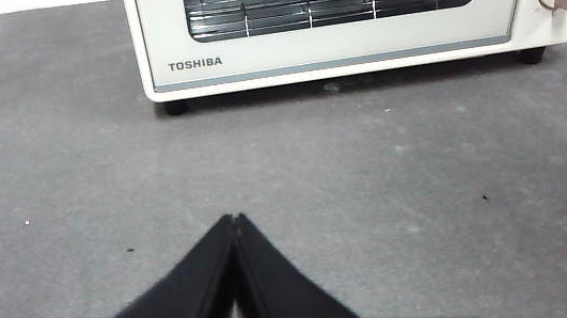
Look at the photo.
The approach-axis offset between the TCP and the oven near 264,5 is 10.4 in.
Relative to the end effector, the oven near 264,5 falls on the right.
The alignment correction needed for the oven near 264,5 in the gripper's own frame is 0.9 in to the right and 1.3 in up.
